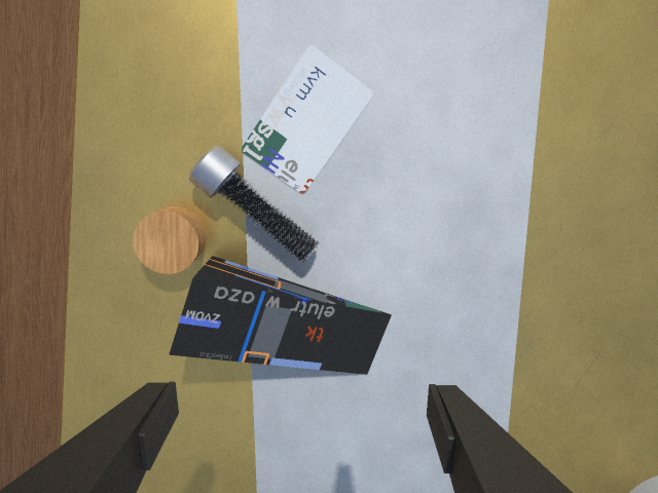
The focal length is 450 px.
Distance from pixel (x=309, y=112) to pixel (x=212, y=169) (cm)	7.9 cm
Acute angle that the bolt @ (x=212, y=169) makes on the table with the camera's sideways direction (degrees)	42 degrees
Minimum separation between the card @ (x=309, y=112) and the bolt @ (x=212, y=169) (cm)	1.0 cm
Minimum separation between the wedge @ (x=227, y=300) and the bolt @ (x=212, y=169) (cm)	2.0 cm
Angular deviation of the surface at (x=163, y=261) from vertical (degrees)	90 degrees
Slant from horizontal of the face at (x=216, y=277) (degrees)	89 degrees
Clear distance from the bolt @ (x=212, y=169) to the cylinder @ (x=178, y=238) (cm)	2.0 cm
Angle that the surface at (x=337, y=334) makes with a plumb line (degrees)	68 degrees
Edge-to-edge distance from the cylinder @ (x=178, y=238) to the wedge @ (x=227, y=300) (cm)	0.8 cm
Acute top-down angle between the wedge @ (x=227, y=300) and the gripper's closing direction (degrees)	20 degrees
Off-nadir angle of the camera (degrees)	13 degrees
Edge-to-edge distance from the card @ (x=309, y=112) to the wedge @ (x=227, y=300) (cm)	6.5 cm
